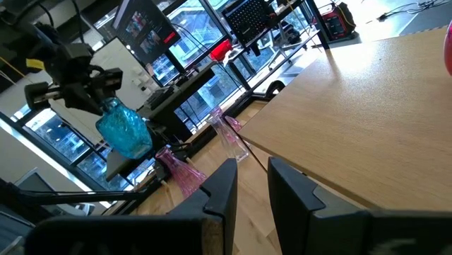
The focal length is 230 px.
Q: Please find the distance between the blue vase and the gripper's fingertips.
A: 38.8 centimeters.
